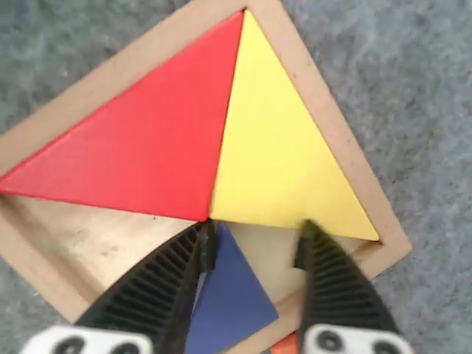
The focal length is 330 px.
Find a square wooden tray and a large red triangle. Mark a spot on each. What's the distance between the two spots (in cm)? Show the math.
Square wooden tray: at (332, 104), depth ≈ 11.7 cm
Large red triangle: at (139, 155), depth ≈ 10.9 cm
Gap across the image ≈ 6.7 cm
Depth gap = 11.7 − 10.9 = 0.8 cm
Total distance = √(gap across the image² + depth gap²) = √(6.7² + 0.8²) = 6.7 cm
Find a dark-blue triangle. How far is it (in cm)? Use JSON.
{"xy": [228, 296], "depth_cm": 13.3}
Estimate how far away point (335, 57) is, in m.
0.117
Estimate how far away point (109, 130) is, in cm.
10.5
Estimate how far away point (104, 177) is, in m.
0.109
